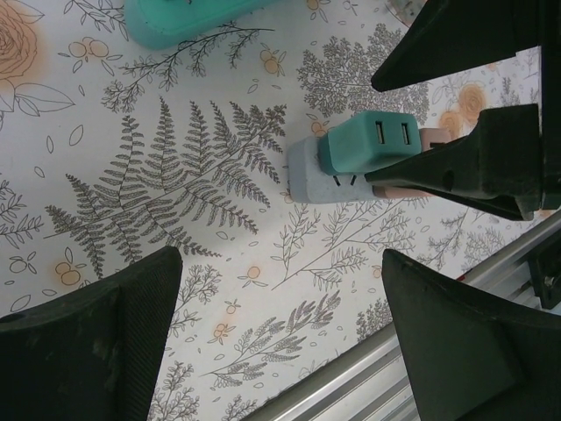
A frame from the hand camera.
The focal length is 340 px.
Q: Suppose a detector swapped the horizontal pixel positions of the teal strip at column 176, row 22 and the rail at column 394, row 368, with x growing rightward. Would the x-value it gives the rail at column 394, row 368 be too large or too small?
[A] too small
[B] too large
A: [A]
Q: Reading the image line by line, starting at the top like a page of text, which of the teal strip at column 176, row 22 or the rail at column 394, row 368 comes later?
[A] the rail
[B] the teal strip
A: [A]
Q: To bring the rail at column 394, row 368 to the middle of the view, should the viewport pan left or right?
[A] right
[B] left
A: [A]
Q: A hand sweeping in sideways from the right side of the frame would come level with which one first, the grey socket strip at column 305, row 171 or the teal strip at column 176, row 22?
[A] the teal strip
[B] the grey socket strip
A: [B]
